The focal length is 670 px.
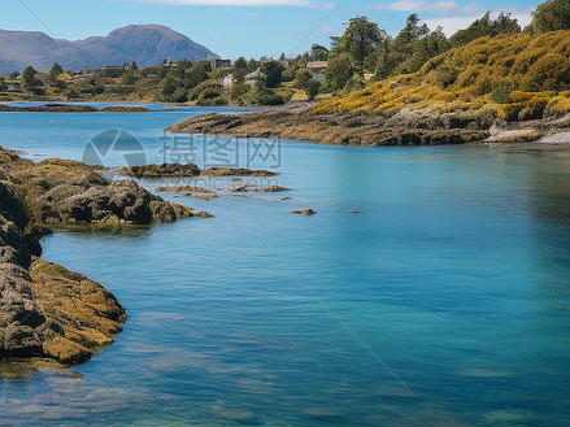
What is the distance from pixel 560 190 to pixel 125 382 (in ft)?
124

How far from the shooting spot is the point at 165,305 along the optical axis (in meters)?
22.1

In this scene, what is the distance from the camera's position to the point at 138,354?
56.5 ft

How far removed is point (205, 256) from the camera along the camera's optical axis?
29190mm

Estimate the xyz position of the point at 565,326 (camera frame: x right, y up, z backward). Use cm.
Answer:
(805, -324, -2137)

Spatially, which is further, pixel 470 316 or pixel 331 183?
pixel 331 183

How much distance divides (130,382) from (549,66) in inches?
3103

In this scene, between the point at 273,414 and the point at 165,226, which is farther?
the point at 165,226

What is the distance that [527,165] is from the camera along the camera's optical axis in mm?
59344

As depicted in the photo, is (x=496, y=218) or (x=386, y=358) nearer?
(x=386, y=358)

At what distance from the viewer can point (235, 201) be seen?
143 ft

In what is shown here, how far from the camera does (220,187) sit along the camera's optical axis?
49088 mm

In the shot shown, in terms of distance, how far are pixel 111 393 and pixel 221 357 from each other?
369cm

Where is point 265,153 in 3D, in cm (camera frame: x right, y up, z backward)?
(-239, 693, -7745)

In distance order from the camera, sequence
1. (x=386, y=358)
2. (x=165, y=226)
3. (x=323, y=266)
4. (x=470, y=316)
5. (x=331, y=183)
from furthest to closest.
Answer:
(x=331, y=183) > (x=165, y=226) > (x=323, y=266) > (x=470, y=316) > (x=386, y=358)

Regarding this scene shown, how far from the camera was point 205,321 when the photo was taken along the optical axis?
2058cm

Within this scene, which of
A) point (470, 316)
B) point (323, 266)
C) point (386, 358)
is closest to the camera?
point (386, 358)

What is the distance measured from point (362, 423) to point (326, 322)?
698cm

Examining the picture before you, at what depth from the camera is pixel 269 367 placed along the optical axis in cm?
1699

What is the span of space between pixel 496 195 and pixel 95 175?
25814mm

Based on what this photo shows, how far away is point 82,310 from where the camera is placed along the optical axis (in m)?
19.1

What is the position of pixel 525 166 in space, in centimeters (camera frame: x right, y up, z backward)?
(1944, 400, -5865)

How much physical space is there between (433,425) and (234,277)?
41.4 feet
